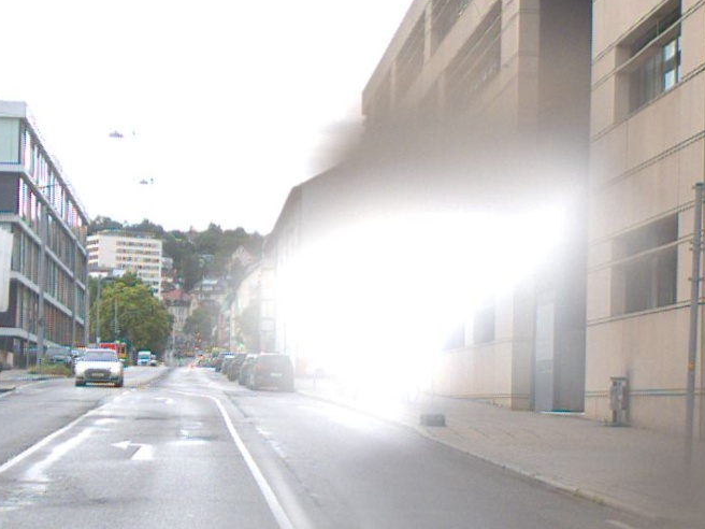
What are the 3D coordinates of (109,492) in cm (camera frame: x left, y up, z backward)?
(253, -226, -1786)

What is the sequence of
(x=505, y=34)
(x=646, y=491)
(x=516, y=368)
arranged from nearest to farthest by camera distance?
(x=646, y=491)
(x=516, y=368)
(x=505, y=34)

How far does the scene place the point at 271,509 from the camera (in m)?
16.6

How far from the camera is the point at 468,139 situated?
204 feet

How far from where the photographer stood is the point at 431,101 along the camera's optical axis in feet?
247

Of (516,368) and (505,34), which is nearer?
(516,368)

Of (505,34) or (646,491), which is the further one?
(505,34)

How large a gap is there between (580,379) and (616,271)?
5935 millimetres

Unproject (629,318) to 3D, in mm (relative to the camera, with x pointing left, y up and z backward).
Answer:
(-6062, -1148, -38444)

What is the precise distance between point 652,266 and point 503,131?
659 inches

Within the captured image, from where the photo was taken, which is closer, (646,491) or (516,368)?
(646,491)

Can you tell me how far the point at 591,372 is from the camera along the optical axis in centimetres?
4171

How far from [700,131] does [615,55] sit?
734cm

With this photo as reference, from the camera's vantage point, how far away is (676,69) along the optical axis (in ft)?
122

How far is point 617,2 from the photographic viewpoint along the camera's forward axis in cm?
4055

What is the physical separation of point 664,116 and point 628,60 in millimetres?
4654

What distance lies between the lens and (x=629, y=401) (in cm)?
3794

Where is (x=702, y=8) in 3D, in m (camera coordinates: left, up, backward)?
(-6.63, 4.63, -33.59)

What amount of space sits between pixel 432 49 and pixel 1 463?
5208 cm

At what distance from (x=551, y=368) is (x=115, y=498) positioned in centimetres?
3179

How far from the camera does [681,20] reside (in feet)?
115

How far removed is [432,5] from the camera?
72.6m

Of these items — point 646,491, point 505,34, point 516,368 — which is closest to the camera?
point 646,491
